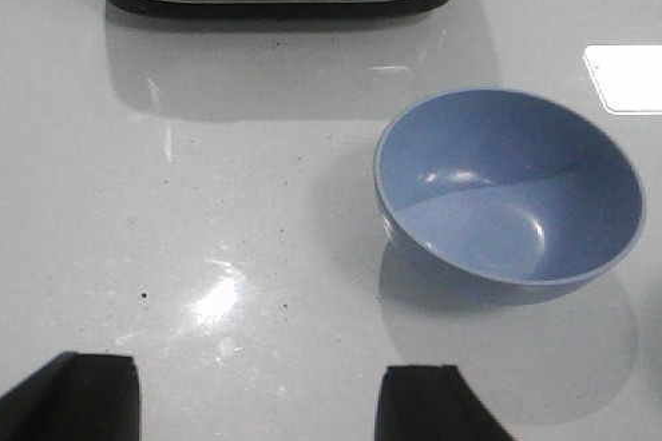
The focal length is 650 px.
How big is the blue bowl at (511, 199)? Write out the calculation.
True size ≈ 13.1 cm
Edges: (376, 152), (636, 239)
Size in the image = √((636 − 376)² + (239 − 152)²) = 274 px
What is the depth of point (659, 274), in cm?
37.0
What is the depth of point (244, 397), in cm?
32.7
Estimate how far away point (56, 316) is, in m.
0.35
